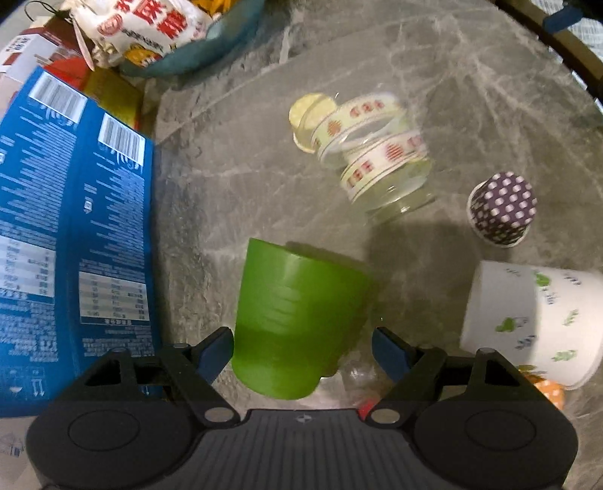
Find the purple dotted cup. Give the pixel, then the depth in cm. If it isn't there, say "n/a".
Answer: <501, 209>, 13.2 centimetres
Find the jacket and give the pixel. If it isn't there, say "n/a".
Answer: n/a
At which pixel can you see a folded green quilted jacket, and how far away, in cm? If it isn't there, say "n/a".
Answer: n/a
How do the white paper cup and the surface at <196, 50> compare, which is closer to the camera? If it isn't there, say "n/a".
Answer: The white paper cup
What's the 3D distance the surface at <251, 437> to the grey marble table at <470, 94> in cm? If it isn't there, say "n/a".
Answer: Approx. 27.0 centimetres
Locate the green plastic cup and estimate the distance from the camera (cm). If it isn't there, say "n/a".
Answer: <297, 320>, 13.2 centimetres
